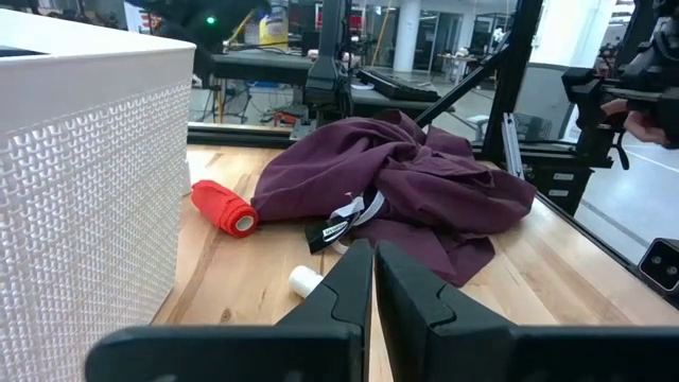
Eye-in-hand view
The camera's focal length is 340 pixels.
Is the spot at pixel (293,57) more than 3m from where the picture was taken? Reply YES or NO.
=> NO
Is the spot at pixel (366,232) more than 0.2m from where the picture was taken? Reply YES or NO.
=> YES
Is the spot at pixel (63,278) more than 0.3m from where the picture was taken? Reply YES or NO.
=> NO
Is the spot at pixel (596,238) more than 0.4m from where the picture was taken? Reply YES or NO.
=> YES
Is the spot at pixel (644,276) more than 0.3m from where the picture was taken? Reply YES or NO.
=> YES
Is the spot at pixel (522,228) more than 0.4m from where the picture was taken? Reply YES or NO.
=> YES
